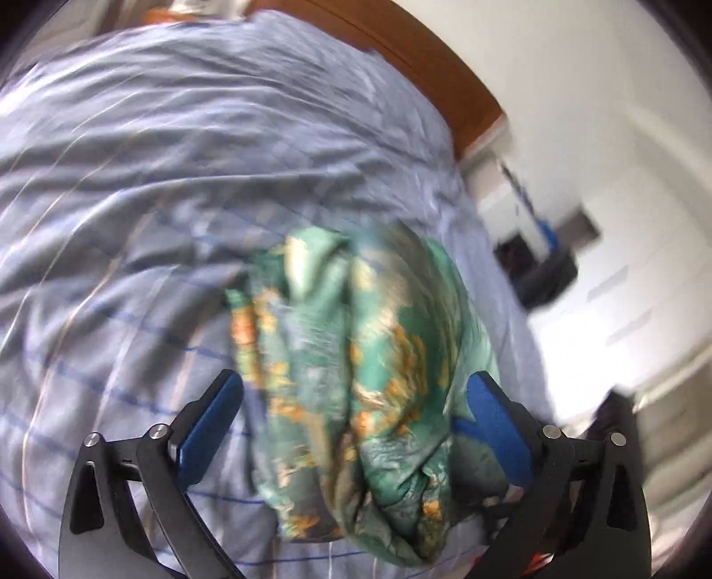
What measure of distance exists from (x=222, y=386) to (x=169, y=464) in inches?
1.63

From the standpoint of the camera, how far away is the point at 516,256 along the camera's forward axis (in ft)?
7.30

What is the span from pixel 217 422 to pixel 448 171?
1.57 m

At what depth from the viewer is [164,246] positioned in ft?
0.62

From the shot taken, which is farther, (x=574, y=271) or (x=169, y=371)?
(x=574, y=271)

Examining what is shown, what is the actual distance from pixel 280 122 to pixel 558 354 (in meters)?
2.75

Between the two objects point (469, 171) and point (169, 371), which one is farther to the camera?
point (469, 171)

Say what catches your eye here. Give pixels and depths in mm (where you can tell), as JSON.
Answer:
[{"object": "bunched green patterned garment", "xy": [356, 370]}, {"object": "blue checked bedspread", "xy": [147, 187], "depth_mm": 190}, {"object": "wooden headboard", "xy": [427, 75], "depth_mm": 1308}]

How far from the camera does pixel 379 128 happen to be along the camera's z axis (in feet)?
3.04

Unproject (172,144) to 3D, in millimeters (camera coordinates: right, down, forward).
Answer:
(-207, -171, 226)

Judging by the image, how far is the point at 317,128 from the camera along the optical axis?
52.7cm

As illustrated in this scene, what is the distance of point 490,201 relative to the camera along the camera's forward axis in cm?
172.6

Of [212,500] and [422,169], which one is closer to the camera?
[212,500]

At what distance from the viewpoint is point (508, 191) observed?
1.64m

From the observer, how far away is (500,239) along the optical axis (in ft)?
6.63

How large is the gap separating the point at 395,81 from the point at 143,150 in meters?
1.43

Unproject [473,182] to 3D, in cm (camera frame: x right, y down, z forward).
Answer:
(94.0, -90.0, 193.9)

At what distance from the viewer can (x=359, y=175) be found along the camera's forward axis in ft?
1.72
